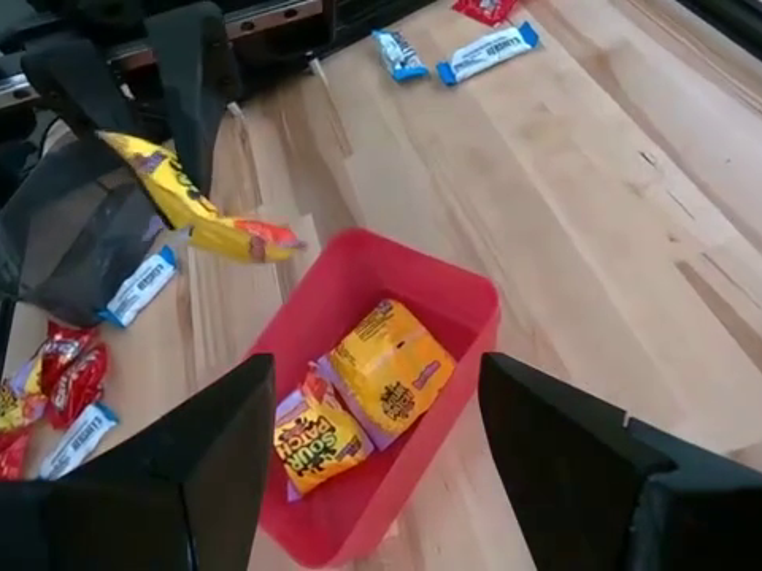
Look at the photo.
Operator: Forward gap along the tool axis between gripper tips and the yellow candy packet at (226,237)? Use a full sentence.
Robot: The approach-axis offset between the TCP and the yellow candy packet at (226,237) is 9.0 cm.
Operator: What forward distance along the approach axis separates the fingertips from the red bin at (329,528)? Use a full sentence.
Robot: The forward offset of the red bin at (329,528) from the gripper's fingertips along the gripper's pointing direction is 14.8 cm.
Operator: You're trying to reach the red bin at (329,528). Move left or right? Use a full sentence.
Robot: With respect to the fingers, the red bin at (329,528) is located on the left.
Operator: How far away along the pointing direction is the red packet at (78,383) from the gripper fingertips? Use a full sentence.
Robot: Along the tool axis, the red packet at (78,383) sits beyond the tool tip by 29.0 cm.
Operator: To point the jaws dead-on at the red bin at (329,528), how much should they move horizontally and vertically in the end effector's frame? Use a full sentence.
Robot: The alignment correction needed for the red bin at (329,528) in the gripper's frame is 1.5 cm to the left and 19.8 cm down.
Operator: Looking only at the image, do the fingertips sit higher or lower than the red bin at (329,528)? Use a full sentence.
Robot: In the image, the fingertips appear higher than the red bin at (329,528).
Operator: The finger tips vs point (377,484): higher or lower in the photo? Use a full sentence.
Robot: The finger tips are higher in the photo.
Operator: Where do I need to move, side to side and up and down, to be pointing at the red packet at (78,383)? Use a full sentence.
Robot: Before approaching the red packet at (78,383), the arm must first move 23.6 cm to the left and 18.1 cm down.
